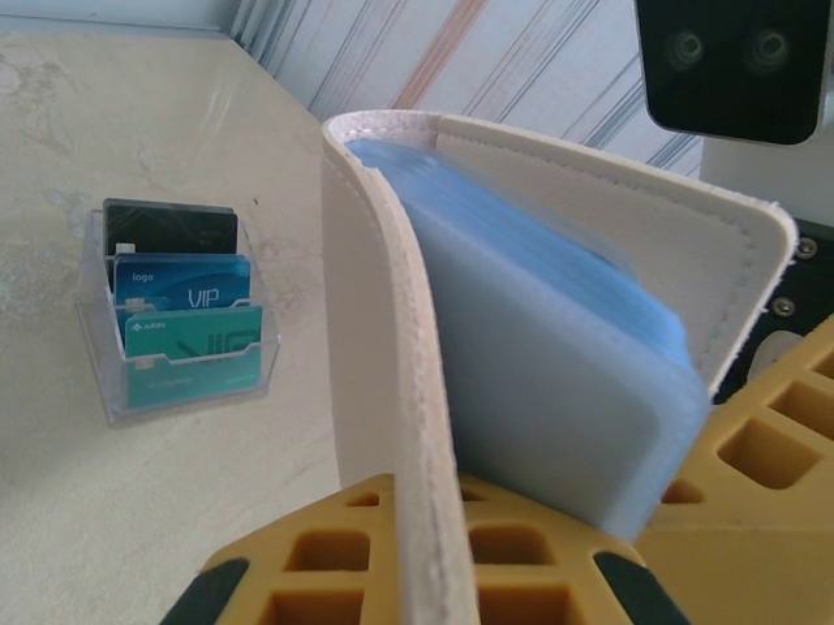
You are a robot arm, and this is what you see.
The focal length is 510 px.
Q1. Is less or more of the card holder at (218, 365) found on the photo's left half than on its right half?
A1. more

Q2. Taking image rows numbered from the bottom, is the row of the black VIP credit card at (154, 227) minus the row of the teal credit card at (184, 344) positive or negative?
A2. positive

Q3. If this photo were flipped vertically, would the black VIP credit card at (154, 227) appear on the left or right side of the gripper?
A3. left

